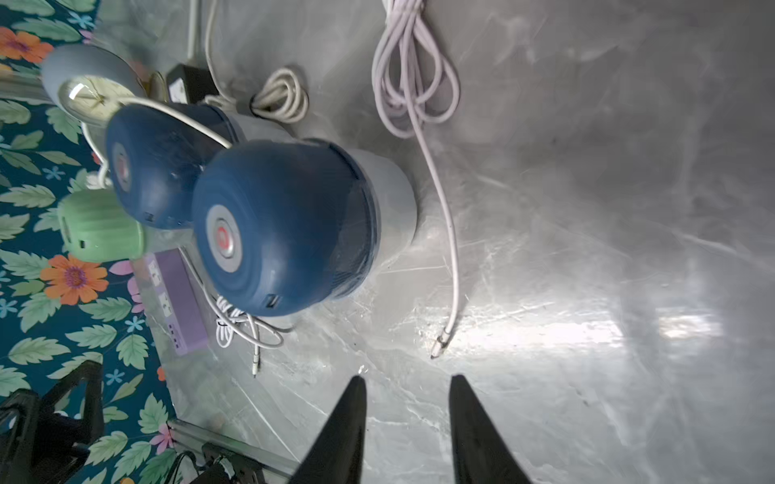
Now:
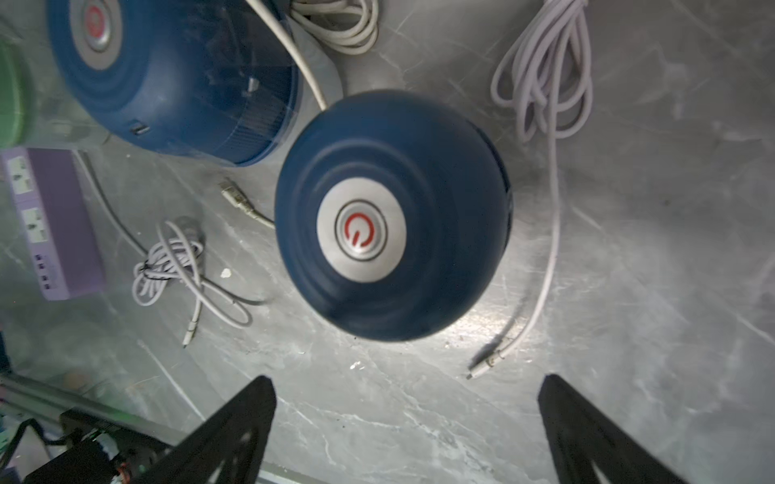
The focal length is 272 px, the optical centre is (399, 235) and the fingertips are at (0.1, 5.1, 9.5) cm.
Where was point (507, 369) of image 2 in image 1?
[474, 347]
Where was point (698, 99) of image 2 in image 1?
[544, 37]
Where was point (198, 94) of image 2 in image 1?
[170, 186]
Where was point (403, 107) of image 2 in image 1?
[239, 155]
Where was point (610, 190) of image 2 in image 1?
[499, 148]
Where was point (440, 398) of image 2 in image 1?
[431, 388]
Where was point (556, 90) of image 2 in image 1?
[407, 88]
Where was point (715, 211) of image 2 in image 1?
[604, 132]
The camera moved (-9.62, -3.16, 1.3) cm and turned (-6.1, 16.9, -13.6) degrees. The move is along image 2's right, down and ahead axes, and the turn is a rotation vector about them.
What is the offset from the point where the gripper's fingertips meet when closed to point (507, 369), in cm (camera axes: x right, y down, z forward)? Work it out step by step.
Match in image 1: (474, 347)
Lens distortion: small
With the camera's turn undone = (474, 347) rotated by (6.1, -16.9, 13.6) degrees = (368, 317)
Parallax in x = 368 - 507 = -139 px
Pixels from centre = 368 - 399 = -31 px
Depth = (focal length * move right - pixels from centre * move ahead) / parallax = (272 * (-9.62) - (-31) * 1.3) / (-139) = (-2616.64 - (-40.3)) / (-139) = -2576.34 / (-139) = 18.5 cm
Right of the camera ~ 7.4 cm
Down from the camera ~ 8.5 cm
From the fingertips = (right, down, depth) - fingertips = (7.4, 8.5, 18.5) - (0.1, 5.1, 9.5) = (7.3, 3.4, 9.0) cm
Between the fingers? no
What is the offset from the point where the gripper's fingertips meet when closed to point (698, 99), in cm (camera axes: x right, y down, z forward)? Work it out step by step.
Match in image 1: (544, 37)
Lens distortion: small
With the camera's turn undone = (544, 37) rotated by (6.1, -16.9, 13.6) degrees = (502, 49)
Parallax in x = 502 - 698 = -196 px
Pixels from centre = 502 - 399 = 103 px
Depth = (focal length * move right - pixels from centre * move ahead) / parallax = (272 * (-9.62) - 103 * 1.3) / (-196) = (-2616.64 - 133.9) / (-196) = -2750.54 / (-196) = 14.0 cm
Right of the camera ~ 15.5 cm
Down from the camera ~ -6.6 cm
From the fingertips = (right, down, depth) - fingertips = (15.5, -6.6, 14.0) - (0.1, 5.1, 9.5) = (15.4, -11.7, 4.5) cm
Between the fingers? no
